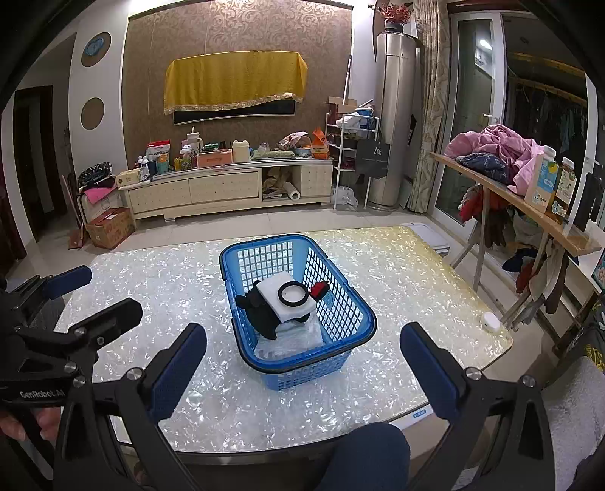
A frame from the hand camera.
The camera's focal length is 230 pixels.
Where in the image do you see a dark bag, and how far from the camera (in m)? <373, 156>, 1.86 meters
